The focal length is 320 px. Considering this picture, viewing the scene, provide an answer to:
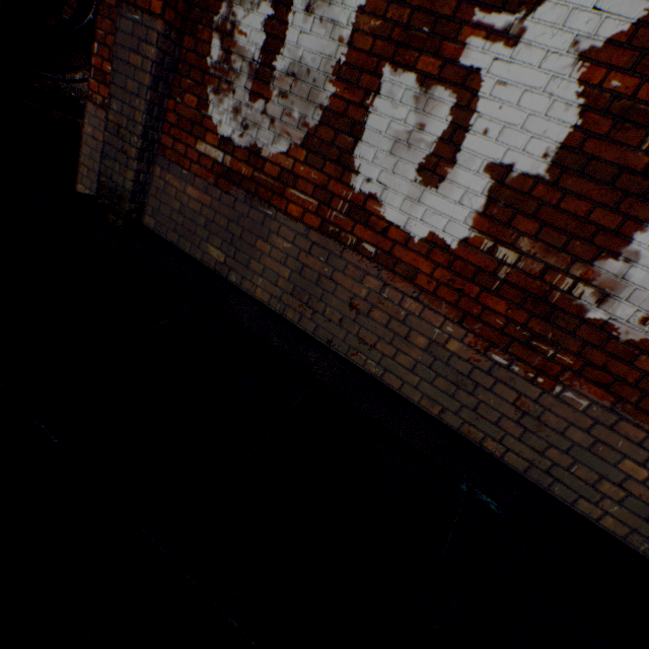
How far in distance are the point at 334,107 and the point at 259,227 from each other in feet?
3.26

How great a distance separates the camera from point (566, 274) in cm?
184

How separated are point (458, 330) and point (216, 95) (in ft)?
8.33

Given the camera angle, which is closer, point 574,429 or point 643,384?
point 643,384

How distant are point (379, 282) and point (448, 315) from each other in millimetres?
514

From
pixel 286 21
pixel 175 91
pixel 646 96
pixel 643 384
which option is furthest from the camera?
pixel 175 91

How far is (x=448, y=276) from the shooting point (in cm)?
209

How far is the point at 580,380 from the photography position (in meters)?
1.91

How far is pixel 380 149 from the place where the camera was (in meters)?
2.11

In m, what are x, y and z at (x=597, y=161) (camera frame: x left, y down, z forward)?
(-1.42, -0.85, 1.69)

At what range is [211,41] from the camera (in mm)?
2455

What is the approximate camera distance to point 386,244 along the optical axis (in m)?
2.22

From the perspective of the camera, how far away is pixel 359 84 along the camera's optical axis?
2086 millimetres

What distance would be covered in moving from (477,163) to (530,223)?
1.53 ft

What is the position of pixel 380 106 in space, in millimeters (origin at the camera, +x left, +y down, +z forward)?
(-357, -1381, 2061)

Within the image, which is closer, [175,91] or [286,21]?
[286,21]

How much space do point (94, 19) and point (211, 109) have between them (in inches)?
405

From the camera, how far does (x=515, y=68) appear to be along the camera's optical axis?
68.8 inches

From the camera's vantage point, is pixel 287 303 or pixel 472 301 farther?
pixel 287 303

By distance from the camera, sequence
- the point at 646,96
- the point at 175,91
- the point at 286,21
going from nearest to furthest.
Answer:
the point at 646,96
the point at 286,21
the point at 175,91

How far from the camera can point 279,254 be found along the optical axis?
8.46ft

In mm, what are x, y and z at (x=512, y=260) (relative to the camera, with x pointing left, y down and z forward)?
(-1119, -383, 1930)

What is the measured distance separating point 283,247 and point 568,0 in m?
2.06
